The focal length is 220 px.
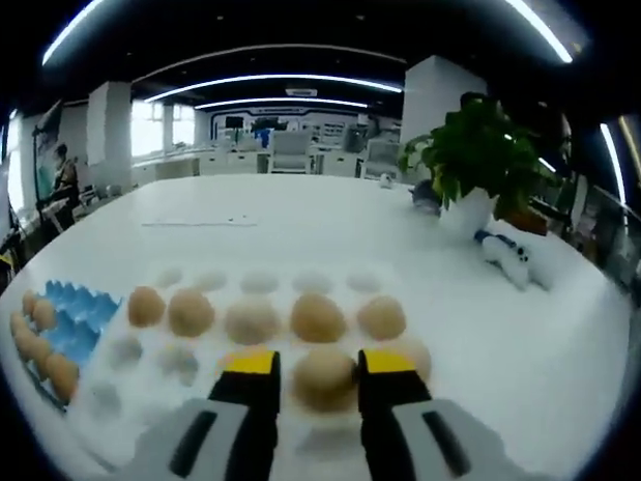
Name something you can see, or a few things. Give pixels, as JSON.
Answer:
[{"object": "blue egg tray", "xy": [70, 323]}]

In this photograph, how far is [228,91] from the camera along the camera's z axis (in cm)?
488.0

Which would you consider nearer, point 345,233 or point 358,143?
point 345,233

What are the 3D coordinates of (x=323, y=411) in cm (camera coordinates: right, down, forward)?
(0.2, 9.6, 9.5)

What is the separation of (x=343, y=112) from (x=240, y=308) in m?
7.073

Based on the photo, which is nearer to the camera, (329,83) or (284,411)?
(284,411)

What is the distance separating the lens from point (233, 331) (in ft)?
0.460

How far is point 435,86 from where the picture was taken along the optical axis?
6.871 ft

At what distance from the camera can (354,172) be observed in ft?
8.247

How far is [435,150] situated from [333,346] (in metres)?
0.426

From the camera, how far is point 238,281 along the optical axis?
0.665 ft

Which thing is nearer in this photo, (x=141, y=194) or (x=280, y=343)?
(x=280, y=343)

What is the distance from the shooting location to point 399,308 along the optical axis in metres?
0.157

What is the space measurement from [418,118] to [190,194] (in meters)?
3.222

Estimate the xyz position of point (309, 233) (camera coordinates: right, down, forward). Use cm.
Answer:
(-2.0, -1.2, 38.8)

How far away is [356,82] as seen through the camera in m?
4.119

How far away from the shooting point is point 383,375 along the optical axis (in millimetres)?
73

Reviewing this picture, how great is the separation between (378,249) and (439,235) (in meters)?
0.192
